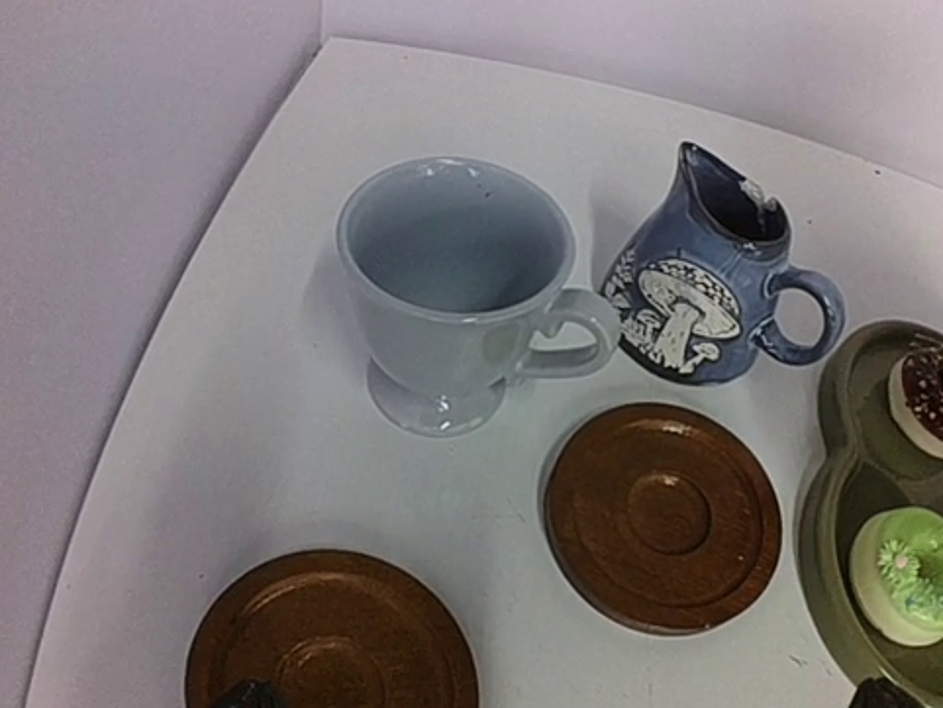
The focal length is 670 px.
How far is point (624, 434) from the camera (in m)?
0.30
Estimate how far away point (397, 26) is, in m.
0.48
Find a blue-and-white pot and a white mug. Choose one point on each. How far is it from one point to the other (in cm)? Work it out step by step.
Blue-and-white pot: at (696, 287), depth ≈ 30.4 cm
White mug: at (461, 287), depth ≈ 28.7 cm
Difference in the image plane ≈ 10.6 cm
Depth difference = 30.4 − 28.7 = 1.7 cm
Distance = √(difference in the image plane² + depth difference²) = √(10.6² + 1.7²) = 10.7 cm
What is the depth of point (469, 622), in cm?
24.9
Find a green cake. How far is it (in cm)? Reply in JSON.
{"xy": [926, 567], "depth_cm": 28.3}
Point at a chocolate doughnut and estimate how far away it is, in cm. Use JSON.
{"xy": [938, 395], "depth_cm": 33.8}
